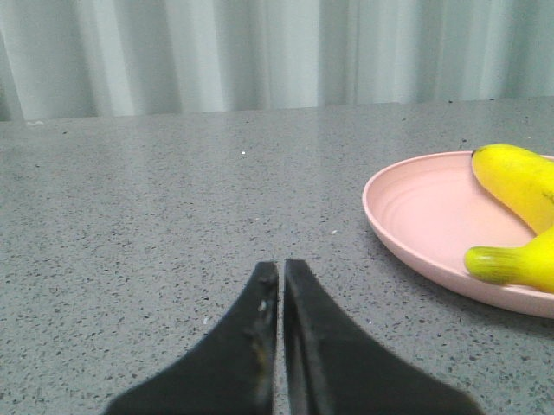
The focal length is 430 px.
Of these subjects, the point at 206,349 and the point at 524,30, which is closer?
the point at 206,349

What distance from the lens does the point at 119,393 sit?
0.632 feet

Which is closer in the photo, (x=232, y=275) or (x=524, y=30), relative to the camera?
(x=232, y=275)

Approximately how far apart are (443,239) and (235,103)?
468 mm

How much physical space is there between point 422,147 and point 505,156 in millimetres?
171

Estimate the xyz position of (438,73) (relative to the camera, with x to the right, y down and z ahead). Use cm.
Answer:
(25.3, -18.5, 67.7)

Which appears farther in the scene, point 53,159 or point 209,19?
point 209,19

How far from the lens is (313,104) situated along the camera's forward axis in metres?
0.679

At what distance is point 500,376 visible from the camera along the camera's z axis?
0.633 ft

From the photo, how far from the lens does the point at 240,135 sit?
563mm

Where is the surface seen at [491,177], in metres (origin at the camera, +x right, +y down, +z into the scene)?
(0.161, -0.010, 0.325)

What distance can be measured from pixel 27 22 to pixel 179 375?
72.0cm

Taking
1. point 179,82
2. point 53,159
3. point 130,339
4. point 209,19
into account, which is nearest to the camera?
point 130,339

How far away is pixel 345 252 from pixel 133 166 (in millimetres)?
278

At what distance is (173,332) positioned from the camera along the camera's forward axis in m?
0.226

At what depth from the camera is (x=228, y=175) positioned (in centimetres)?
43.3

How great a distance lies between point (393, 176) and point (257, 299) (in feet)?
0.920

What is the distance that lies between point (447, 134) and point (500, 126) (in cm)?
8.0

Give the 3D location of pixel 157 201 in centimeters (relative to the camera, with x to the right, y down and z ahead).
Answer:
(-10.7, 1.0, 38.0)

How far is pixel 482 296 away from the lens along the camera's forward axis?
0.215 meters

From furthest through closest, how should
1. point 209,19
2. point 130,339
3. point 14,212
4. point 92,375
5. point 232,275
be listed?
point 209,19 > point 14,212 > point 232,275 > point 130,339 > point 92,375

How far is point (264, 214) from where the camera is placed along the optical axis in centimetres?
34.7

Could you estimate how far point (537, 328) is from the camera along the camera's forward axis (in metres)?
0.219
